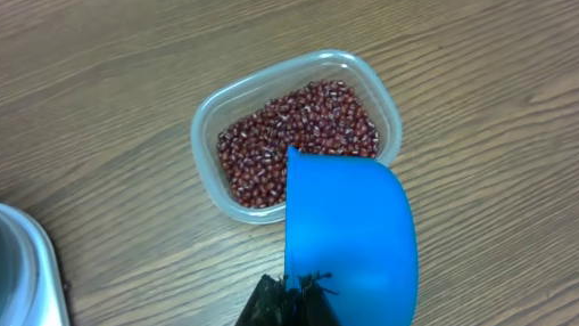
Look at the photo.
depth from camera for the point at column 535, row 100
Give it in cm. Just the number.
37.4

What distance is the point at column 544, row 202 from the camera at, in cm? Just the number.
33.9

In this picture, how far from the camera is the point at column 35, row 174, in cm? Just the number.
35.6

Range to the point at column 204, row 95, in cm? Just the number.
38.0

Which object, the point at column 139, row 98 or the point at column 336, row 105, has more distance to the camera?
point at column 139, row 98

